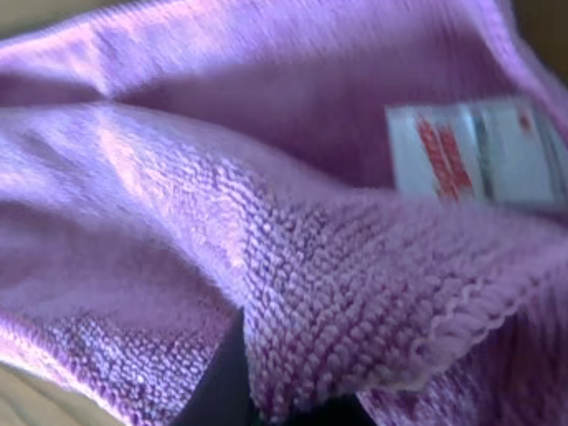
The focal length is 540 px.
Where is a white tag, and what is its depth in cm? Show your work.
Location: (487, 154)
Edges: (491, 99), (491, 202)
Size in the image = 202 - 99 = 103 px
Real size ≈ 2.0 cm
Depth = focal length * real size / size in the image = 540 * 2.0 / 103 = 10.5 cm
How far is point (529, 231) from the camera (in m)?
0.093
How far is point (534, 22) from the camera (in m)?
0.107
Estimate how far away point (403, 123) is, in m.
0.116
